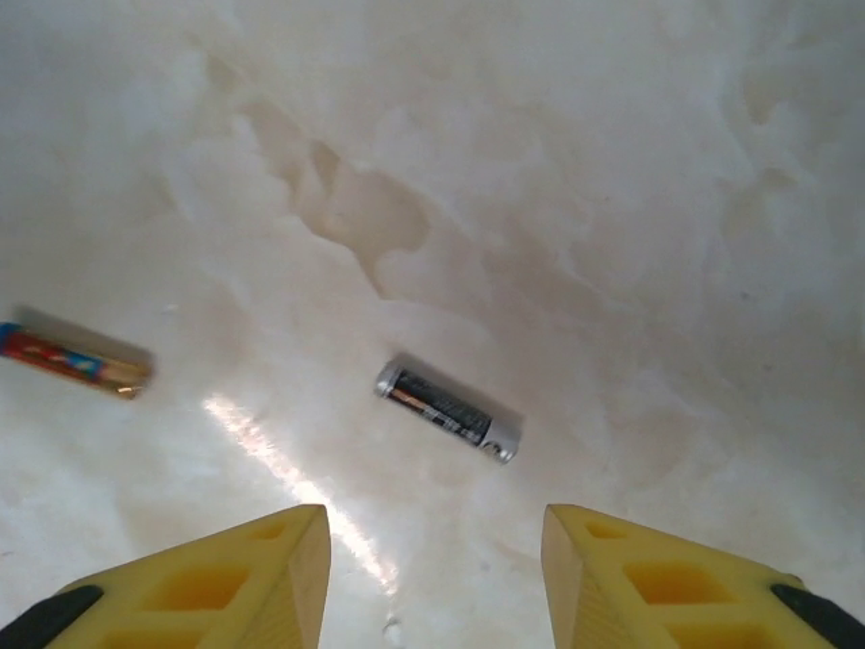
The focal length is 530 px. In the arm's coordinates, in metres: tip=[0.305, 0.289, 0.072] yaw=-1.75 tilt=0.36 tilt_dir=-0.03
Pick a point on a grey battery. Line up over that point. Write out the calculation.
Grey battery: pixel (398, 384)
Going straight down, the gripper lands at: (445, 438)
Gap right in the image ≈ -0.013 m
Gap up in the image ≈ 0.015 m
Image right, in the arm's axes = (cos(yaw), sin(yaw)) = (cos(-1.75), sin(-1.75)) = (-0.178, -0.984)
Image up, in the arm's axes = (-sin(yaw), cos(yaw)) = (0.984, -0.178)
Move = gap right × image right + gap up × image up = -0.013 × (-0.178, -0.984) + 0.015 × (0.984, -0.178) = (0.017, 0.010) m
New position = tip + move = (0.305, 0.289) + (0.017, 0.010) = (0.322, 0.299) m
Distance to move = √(0.017² + 0.010²) = 0.01972 m
Lined up before moving (within 0.02 m)? 0.01972 < 0.02, so yes
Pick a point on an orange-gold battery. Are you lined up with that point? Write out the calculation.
Orange-gold battery: pixel (125, 379)
Going straight down, the gripper lands at: (445, 438)
Gap right in the image ≈ -0.090 m
Gap up in the image ≈ 0.016 m
Image right, in the arm's axes = (cos(yaw), sin(yaw)) = (cos(-1.75), sin(-1.75)) = (-0.178, -0.984)
Image up, in the arm's axes = (-sin(yaw), cos(yaw)) = (0.984, -0.178)
Move = gap right × image right + gap up × image up = -0.090 × (-0.178, -0.984) + 0.016 × (0.984, -0.178) = (0.032, 0.086) m
New position = tip + move = (0.305, 0.289) + (0.032, 0.086) = (0.337, 0.375) m
Distance to move = √(0.032² + 0.086²) = 0.092 m
Lined up (within 0.02 m)? 0.092 ≥ 0.02, so no
